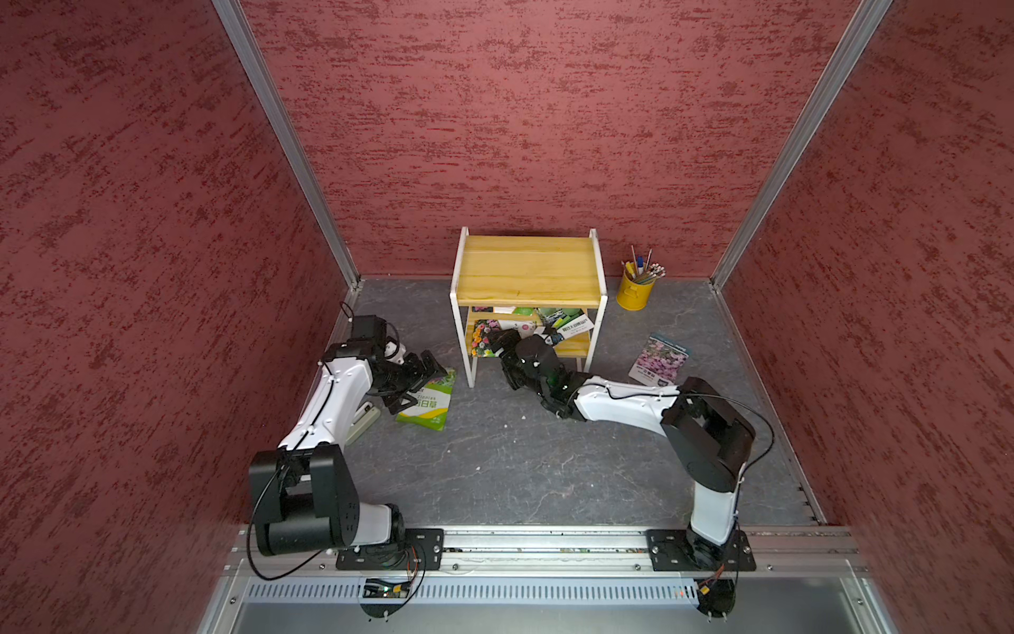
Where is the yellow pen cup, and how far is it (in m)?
(635, 291), 1.088 m
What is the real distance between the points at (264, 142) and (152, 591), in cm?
84.0
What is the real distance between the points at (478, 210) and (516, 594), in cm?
89.3
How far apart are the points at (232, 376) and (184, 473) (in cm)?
18.1
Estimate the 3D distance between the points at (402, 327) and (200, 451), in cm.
53.0
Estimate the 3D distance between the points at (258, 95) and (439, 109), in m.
0.378
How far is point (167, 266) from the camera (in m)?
0.609
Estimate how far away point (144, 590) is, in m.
0.577
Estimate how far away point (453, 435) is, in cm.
91.0
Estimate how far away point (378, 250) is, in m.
1.193
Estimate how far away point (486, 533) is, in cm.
78.8
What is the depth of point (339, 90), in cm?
83.5
